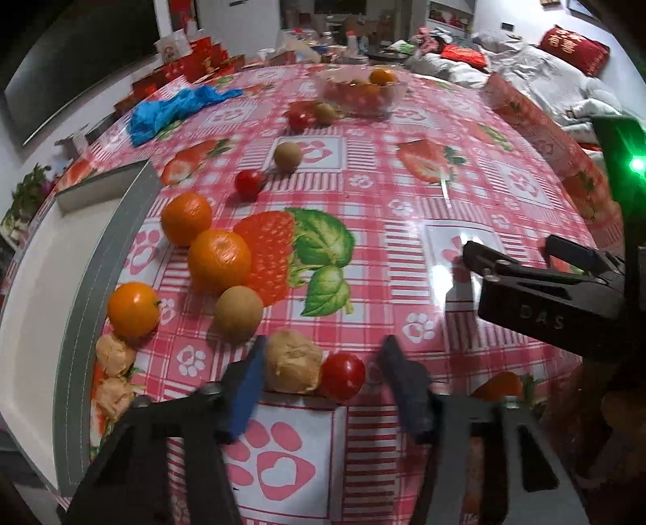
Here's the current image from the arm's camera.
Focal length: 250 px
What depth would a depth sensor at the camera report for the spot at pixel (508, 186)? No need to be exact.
20 centimetres
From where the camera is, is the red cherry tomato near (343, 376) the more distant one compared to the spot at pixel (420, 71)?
no
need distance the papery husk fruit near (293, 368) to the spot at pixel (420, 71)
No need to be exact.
263 centimetres
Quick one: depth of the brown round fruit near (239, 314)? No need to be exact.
11 centimetres
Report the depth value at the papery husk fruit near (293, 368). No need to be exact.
10 centimetres
